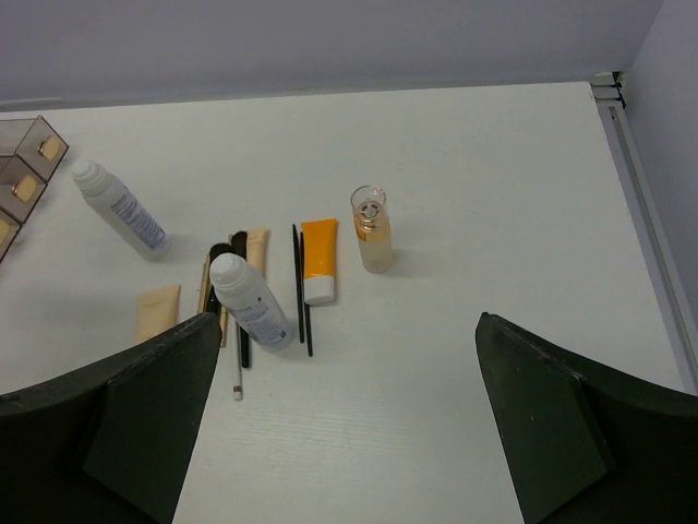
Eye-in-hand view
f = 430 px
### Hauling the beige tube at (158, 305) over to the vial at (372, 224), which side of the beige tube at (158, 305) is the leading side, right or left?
right

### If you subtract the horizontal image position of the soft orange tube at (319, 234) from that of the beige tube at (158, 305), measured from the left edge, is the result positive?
no

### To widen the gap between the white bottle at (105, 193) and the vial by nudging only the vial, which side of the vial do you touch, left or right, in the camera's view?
left

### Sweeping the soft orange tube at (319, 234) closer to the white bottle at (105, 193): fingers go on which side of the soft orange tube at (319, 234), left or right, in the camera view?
right

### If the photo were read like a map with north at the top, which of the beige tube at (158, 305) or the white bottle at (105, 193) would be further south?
the beige tube

